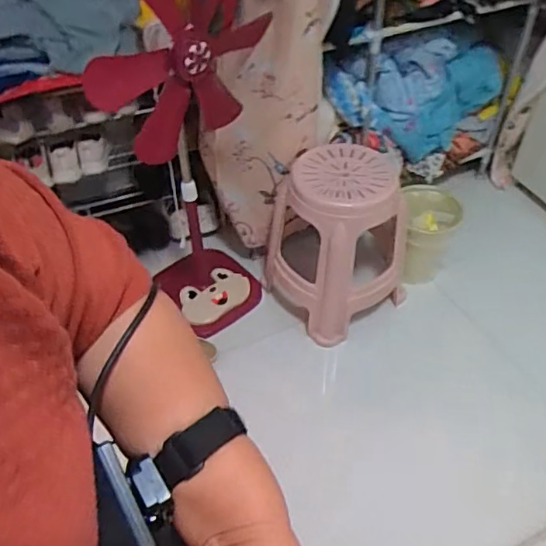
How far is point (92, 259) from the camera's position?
352mm

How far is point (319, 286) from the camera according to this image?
61.24 inches

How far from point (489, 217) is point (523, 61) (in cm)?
54.9

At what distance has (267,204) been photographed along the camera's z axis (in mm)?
1603

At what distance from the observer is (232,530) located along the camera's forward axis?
31.4 centimetres

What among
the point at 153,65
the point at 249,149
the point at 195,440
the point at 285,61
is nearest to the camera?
the point at 195,440

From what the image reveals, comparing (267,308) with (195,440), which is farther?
(267,308)

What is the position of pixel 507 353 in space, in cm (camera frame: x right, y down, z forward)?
(79.8, 27.3, 187.4)

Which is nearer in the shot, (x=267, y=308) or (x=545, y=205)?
(x=267, y=308)

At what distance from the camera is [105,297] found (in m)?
0.35

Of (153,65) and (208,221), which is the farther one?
(208,221)

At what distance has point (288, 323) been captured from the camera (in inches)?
65.19

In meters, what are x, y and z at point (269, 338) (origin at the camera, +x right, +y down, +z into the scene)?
(-0.010, 0.191, 1.606)

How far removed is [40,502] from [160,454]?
8.7 centimetres

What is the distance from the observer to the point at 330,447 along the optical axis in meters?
1.95

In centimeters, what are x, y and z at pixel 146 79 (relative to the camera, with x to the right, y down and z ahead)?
(-24.8, -37.9, 107.9)

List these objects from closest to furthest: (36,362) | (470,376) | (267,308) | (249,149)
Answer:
1. (36,362)
2. (249,149)
3. (267,308)
4. (470,376)

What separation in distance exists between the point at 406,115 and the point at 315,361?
81.2cm

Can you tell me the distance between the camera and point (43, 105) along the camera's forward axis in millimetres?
1431

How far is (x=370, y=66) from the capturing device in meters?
1.57

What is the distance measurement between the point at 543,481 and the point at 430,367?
1.745 feet

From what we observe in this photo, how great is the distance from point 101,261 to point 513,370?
1.78 metres

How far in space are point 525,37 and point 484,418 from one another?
4.037 ft
